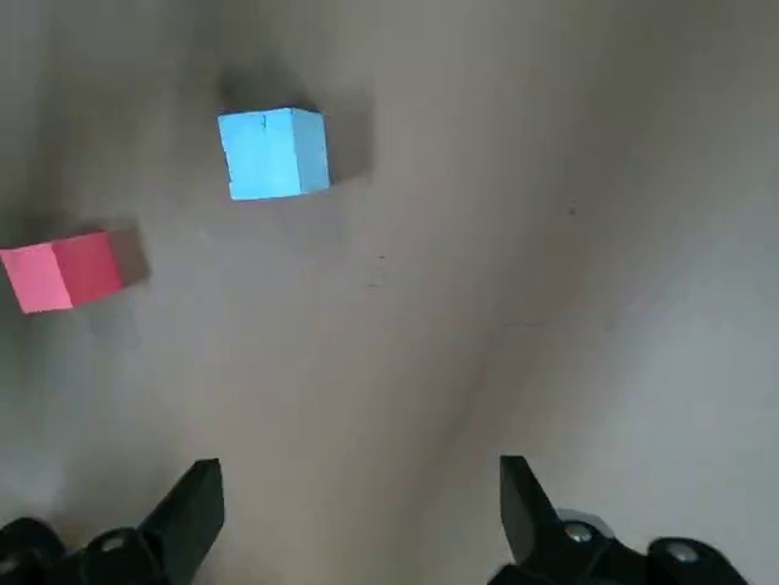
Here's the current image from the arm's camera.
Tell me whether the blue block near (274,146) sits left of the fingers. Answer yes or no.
Yes
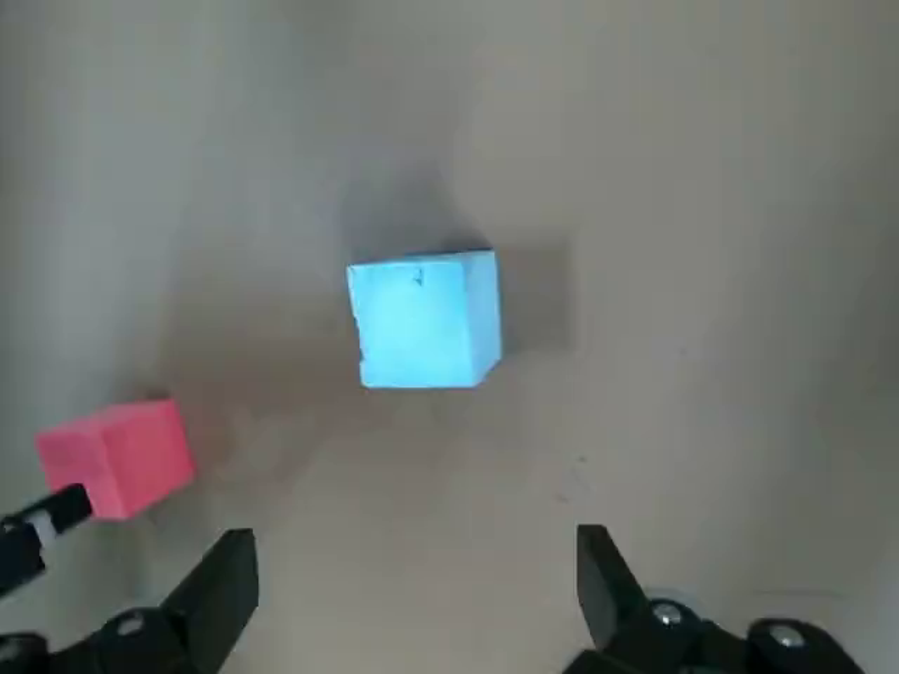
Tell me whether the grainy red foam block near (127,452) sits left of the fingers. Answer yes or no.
Yes
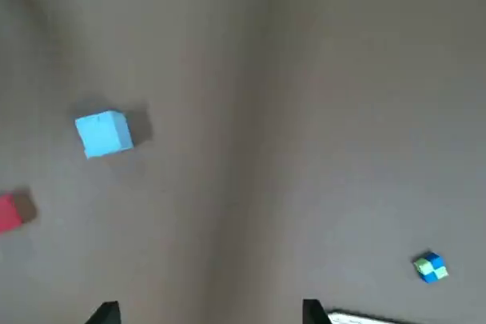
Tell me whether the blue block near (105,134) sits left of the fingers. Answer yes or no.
Yes
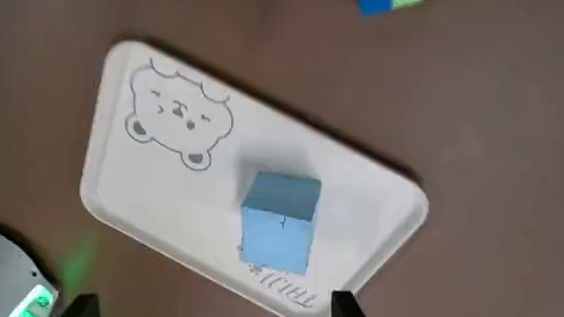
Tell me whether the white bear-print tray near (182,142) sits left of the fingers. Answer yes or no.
Yes
